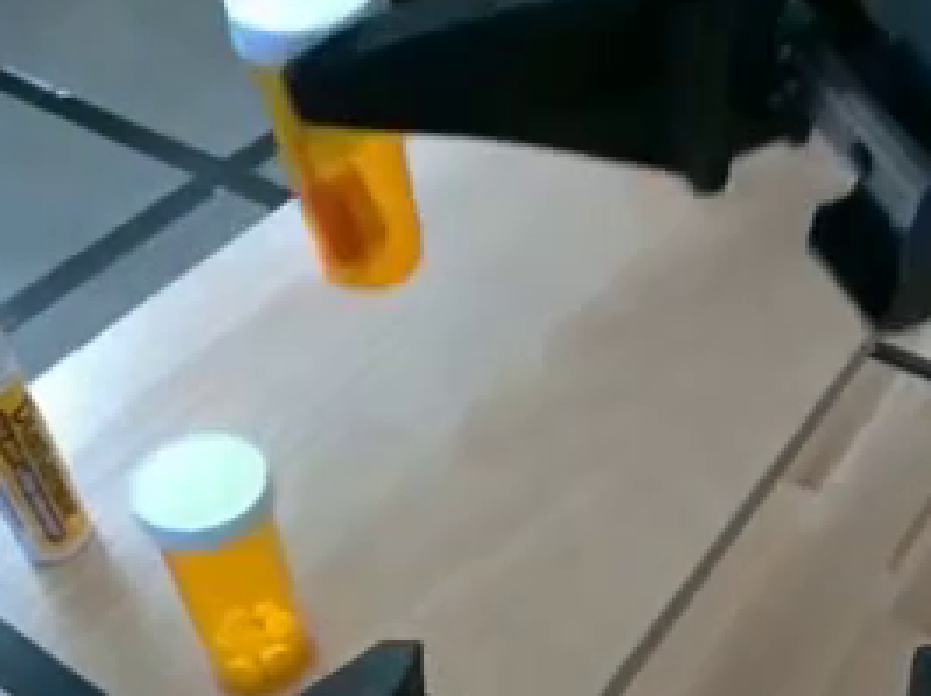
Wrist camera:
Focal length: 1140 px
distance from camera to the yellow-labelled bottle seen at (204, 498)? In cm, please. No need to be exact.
Somewhere near 22 cm.

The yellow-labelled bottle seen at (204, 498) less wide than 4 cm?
Yes.

